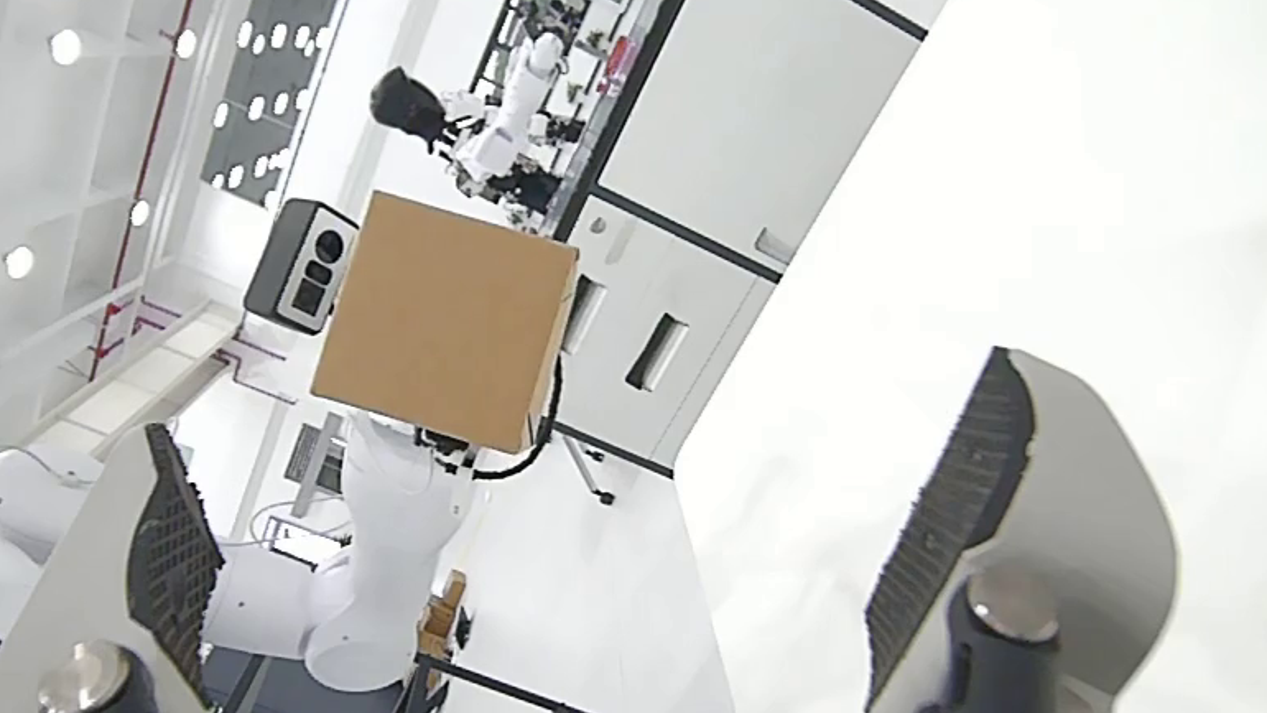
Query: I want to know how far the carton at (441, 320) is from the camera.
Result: about 0.289 m
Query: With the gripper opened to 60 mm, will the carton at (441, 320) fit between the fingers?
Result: no
